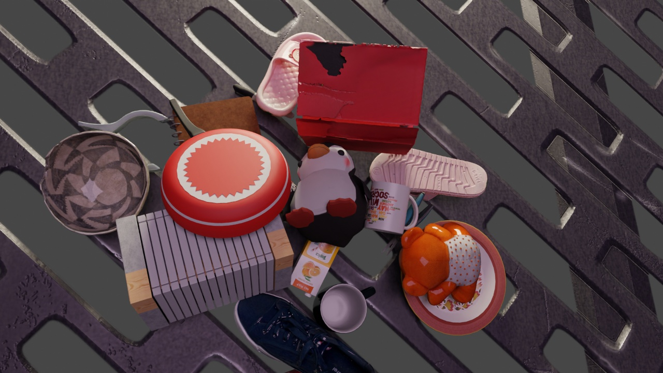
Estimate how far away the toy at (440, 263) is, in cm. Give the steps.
Edge pixels: (436, 223), (436, 305)
True size ~ 15.8 cm
Size in the image = 305 - 223 = 82 px
Focal length ~ 480 px
Depth = focal length * true size / size in the image = 480 * 15.8 / 82 = 92.5 cm
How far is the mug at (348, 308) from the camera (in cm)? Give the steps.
Edge pixels: (313, 309), (367, 309)
True size ~ 10.0 cm
Size in the image = 367 - 313 = 54 px
Depth = focal length * true size / size in the image = 480 * 10.0 / 54 = 88.9 cm
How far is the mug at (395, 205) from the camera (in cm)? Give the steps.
Edge pixels: (367, 211), (418, 211)
True size ~ 9.8 cm
Size in the image = 418 - 367 = 51 px
Depth = focal length * true size / size in the image = 480 * 9.8 / 51 = 92.2 cm
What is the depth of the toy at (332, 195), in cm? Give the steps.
Edge pixels: (338, 145), (314, 242)
True size ~ 17.9 cm
Size in the image = sqrt((338 - 314)**2 + (242 - 145)**2) = 100 px
Depth = focal length * true size / size in the image = 480 * 17.9 / 100 = 85.9 cm
